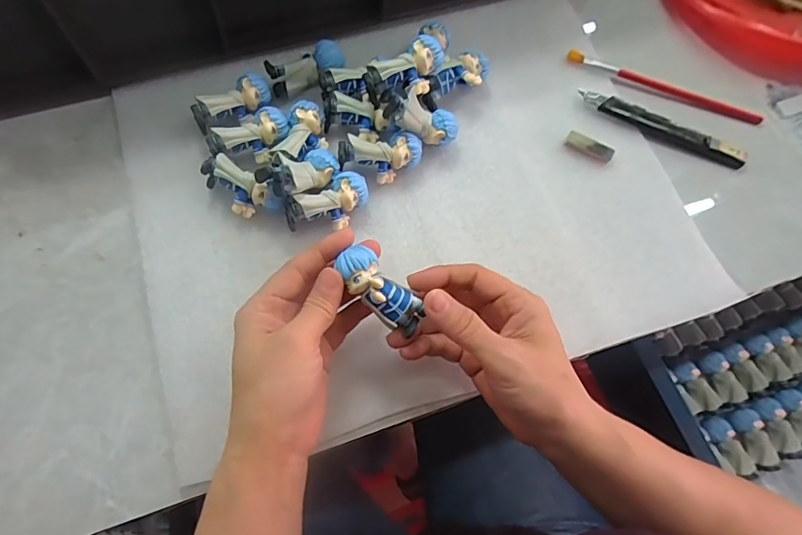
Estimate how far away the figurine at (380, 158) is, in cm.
35.4
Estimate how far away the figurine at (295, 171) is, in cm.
33.0
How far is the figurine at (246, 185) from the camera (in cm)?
34.1
